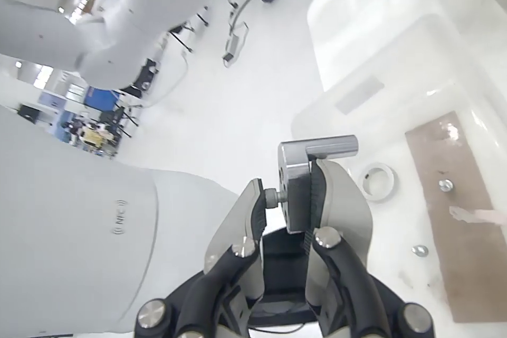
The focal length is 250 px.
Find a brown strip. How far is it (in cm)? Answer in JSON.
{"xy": [483, 290], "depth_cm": 23.1}
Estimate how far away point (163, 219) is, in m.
0.30
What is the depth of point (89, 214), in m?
0.25
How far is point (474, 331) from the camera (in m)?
0.23
